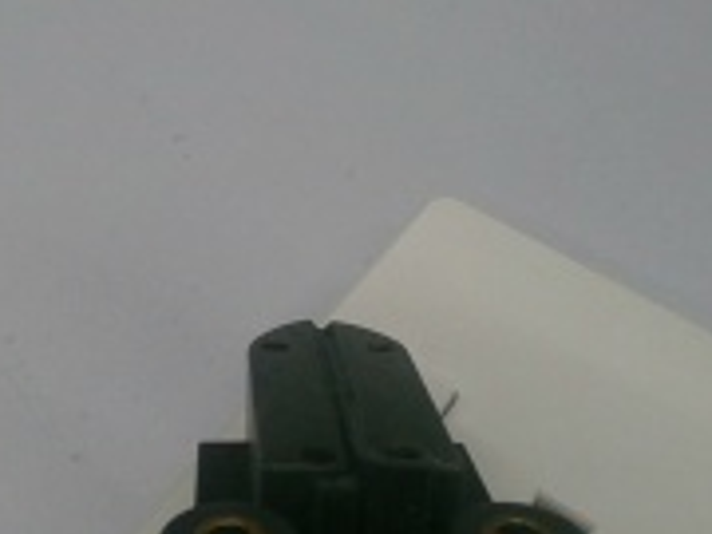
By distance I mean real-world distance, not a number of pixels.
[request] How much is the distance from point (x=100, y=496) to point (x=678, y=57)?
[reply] 7.2in
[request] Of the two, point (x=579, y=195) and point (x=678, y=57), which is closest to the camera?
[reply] point (x=579, y=195)
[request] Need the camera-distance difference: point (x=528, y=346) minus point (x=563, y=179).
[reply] -2.5in
